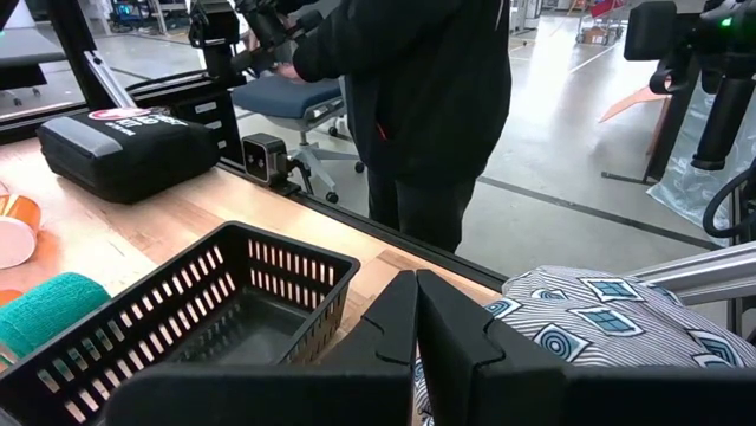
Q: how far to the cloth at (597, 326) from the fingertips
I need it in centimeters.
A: Close to 11.0 centimeters.
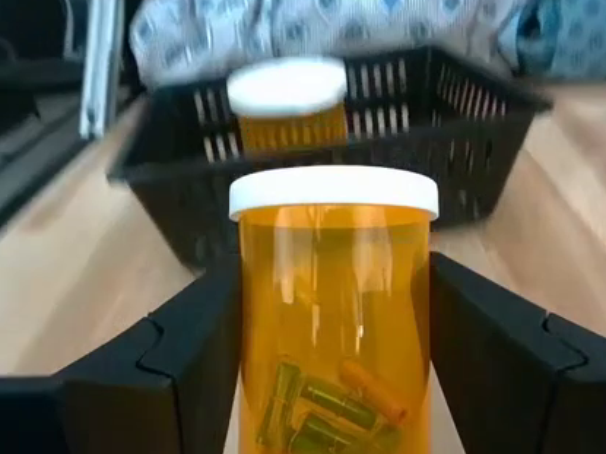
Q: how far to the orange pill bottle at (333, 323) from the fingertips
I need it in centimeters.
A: Close to 2.6 centimeters.
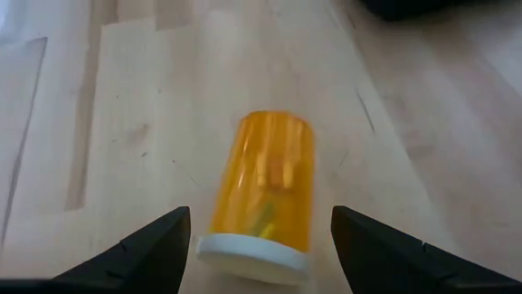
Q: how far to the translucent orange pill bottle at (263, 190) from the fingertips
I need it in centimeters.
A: Close to 1.0 centimeters.
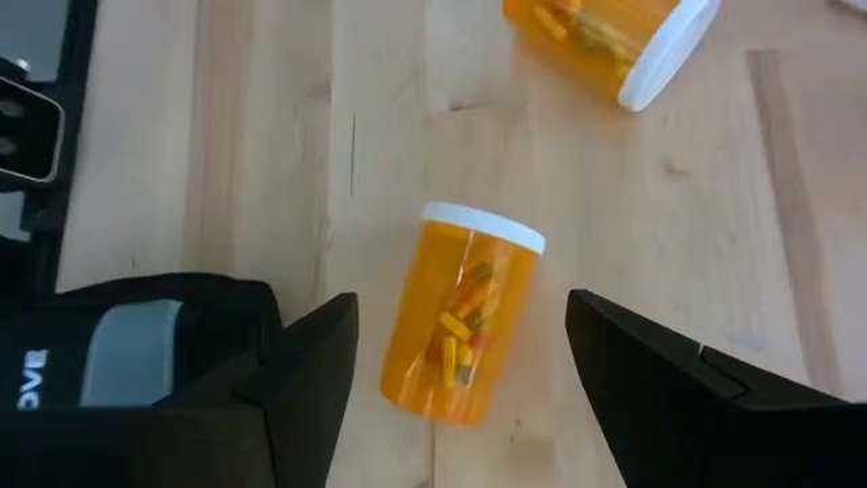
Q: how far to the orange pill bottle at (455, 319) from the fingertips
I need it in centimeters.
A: Close to 4.3 centimeters.
